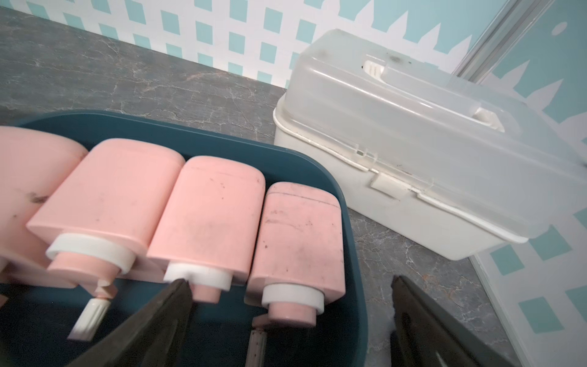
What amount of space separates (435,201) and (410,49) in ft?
1.018

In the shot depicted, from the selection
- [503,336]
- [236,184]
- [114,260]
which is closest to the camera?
[114,260]

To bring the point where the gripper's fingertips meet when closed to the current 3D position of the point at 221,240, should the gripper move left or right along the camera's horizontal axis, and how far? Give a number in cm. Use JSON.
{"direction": "left", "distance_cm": 3.7}

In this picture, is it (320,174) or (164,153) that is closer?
(164,153)

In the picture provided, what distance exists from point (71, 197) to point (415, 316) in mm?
168

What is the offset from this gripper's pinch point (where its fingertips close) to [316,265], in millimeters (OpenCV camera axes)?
(14, -7, 16)

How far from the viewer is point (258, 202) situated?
0.421 feet

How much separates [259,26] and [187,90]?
0.556 ft

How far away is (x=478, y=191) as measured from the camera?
0.175 m

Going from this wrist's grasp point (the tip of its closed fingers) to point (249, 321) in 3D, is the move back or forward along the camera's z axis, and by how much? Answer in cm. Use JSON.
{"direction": "forward", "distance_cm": 5.5}

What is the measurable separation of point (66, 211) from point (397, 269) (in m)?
0.261

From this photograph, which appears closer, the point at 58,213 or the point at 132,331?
the point at 132,331

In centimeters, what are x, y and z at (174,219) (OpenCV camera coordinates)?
(-6.2, 2.1, 11.1)

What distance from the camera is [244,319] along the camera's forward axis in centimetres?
15.1

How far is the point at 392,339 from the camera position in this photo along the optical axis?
0.563ft

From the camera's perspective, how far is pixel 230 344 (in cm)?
14.0

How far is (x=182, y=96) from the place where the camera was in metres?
0.308

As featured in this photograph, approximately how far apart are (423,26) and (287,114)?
0.323 meters

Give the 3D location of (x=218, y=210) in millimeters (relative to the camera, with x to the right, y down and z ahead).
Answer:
(-41, 18, 119)

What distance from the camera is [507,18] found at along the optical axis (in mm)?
319

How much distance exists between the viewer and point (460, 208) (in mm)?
186

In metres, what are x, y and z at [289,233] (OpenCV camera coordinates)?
(0.001, 0.030, 0.119)

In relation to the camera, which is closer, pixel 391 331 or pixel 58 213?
pixel 58 213

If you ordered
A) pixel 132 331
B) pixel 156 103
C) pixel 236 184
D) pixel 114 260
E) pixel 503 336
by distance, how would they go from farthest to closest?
1. pixel 156 103
2. pixel 503 336
3. pixel 236 184
4. pixel 114 260
5. pixel 132 331

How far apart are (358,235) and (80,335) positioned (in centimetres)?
22.8

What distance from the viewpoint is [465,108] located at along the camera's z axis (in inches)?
7.38

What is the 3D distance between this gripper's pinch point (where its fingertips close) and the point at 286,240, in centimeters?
2.8
